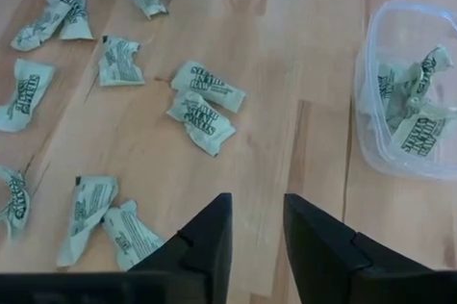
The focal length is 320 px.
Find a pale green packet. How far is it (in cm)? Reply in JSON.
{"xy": [9, 118], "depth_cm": 22.3}
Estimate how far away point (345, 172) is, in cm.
24.1
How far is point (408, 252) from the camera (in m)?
0.224
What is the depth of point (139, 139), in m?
0.233
